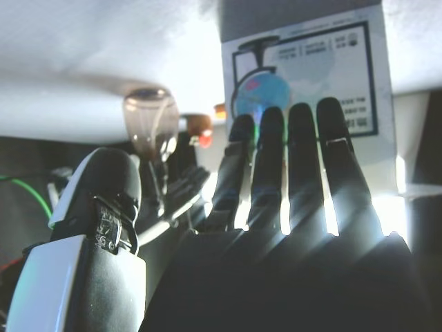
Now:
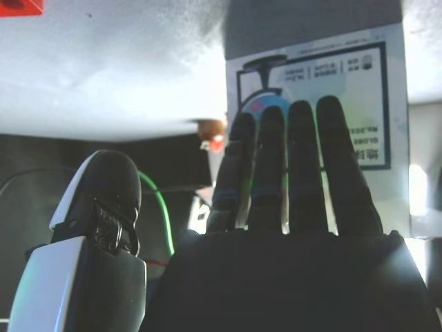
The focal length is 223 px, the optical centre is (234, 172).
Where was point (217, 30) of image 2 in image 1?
[214, 11]
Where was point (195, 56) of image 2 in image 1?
[192, 37]
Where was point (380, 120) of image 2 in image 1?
[367, 91]
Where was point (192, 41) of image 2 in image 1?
[191, 19]
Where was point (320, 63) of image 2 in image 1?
[310, 42]
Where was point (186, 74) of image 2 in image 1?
[182, 59]
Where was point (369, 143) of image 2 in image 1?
[358, 112]
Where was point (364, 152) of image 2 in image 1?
[354, 120]
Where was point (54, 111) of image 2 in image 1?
[41, 104]
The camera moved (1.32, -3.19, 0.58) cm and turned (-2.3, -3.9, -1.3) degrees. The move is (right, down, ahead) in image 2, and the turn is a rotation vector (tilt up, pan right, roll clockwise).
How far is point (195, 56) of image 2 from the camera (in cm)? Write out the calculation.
Same point in image 1: (192, 37)
Lens distortion: small
Without the rotation = (192, 37) rotated by (2.3, 3.9, 1.3) degrees = (210, 25)
Shift in y = 25 - 56 = -31 px
Pixels from centre = 25 - 172 = -147 px
Depth = (focal length · move down - pixels from centre · move ahead) / shift = (223 · (-3.19) - (-147) · 0.58) / (-31) = (-711.37 - (-85.26)) / (-31) = -626.11 / (-31) = 20.2 cm
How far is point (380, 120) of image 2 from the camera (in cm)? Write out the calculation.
Same point in image 1: (367, 91)
Lens distortion: small
Without the rotation = (367, 91) rotated by (2.3, 3.9, 1.3) degrees = (393, 80)
Shift in y = 80 - 120 = -40 px
Pixels from centre = 80 - 172 = -92 px
Depth = (focal length · move down - pixels from centre · move ahead) / shift = (223 · (-3.19) - (-92) · 0.58) / (-40) = (-711.37 - (-53.36)) / (-40) = -658.01 / (-40) = 16.5 cm
